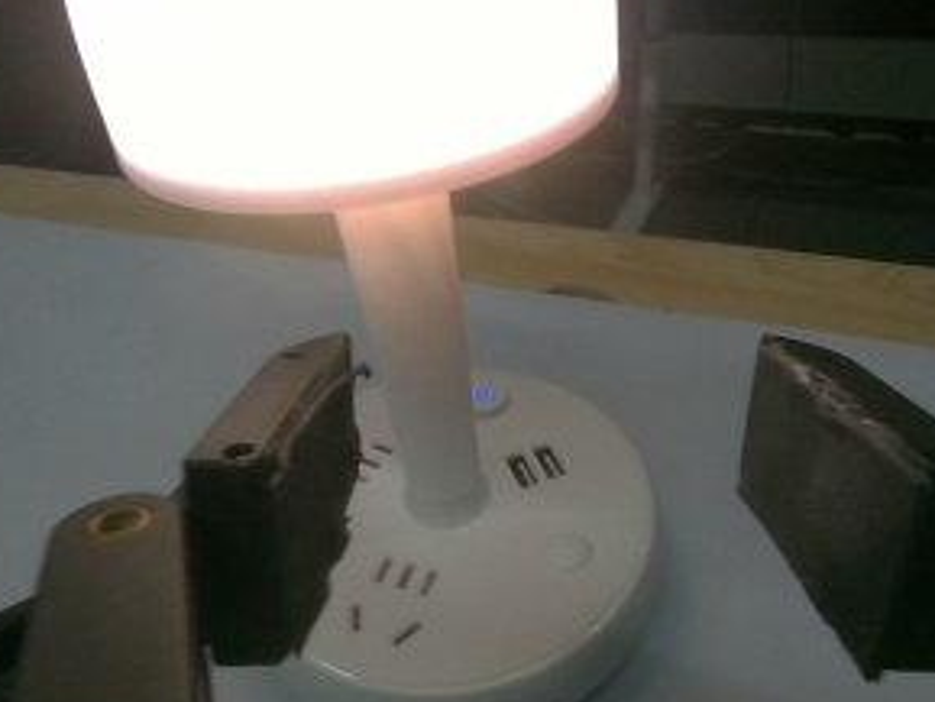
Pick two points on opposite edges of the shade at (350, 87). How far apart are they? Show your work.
Real size ≈ 8.0 cm
Edge pixels: (95, 87), (613, 87)
Size in the image = 613 − 95 = 518 px
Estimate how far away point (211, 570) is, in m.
0.072
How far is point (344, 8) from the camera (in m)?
0.090
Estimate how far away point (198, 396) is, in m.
0.290
